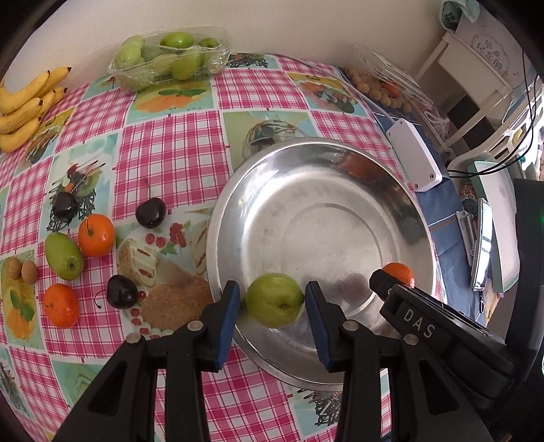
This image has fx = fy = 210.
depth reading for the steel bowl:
16 cm
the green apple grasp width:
4 cm
